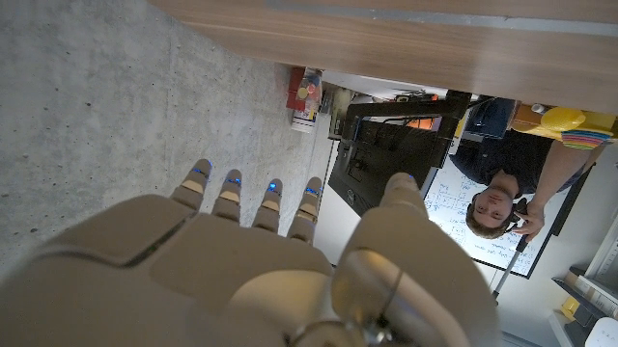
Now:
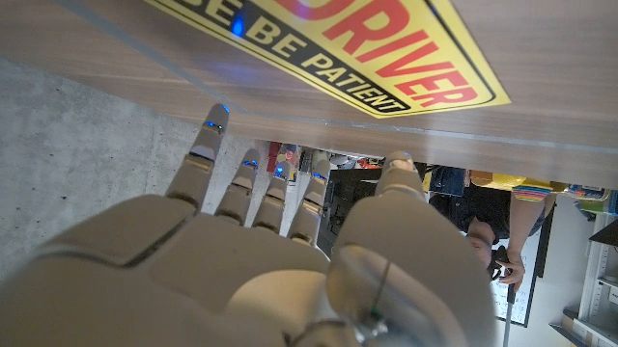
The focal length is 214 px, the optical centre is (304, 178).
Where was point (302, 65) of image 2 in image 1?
out of view
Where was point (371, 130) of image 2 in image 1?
[428, 28]
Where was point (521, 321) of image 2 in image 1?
[525, 273]
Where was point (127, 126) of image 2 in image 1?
[142, 32]
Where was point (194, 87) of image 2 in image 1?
out of view
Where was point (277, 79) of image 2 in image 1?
out of view
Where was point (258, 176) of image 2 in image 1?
[277, 113]
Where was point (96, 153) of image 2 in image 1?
[113, 59]
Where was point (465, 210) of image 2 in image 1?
[493, 161]
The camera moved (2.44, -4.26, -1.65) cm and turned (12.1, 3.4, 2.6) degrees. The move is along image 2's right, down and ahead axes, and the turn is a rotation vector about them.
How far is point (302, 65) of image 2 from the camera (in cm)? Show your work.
In image 1: out of view, so can't triangulate
Depth by eye ≈ 13.7 cm
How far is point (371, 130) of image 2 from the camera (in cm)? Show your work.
In image 1: (428, 28)
Lens distortion: small, but non-square pixels can throw off triangulation
Depth by eye ≈ 27.1 cm
